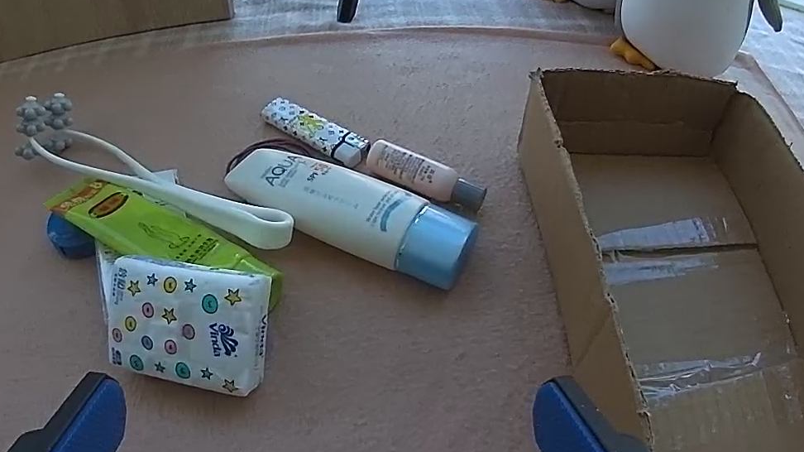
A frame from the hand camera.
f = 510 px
Swiping on a touchscreen showing this image from the small pink bottle located at (x=390, y=161) straight over to the green packet located at (x=133, y=224), would the swipe go left or right?
a: left
b: right
Answer: a
In a left-right flipped copy of this picture, which side would the green packet located at (x=133, y=224) be on relative to the blue cap located at (x=437, y=243), left or right?
a: right
b: left
Answer: a
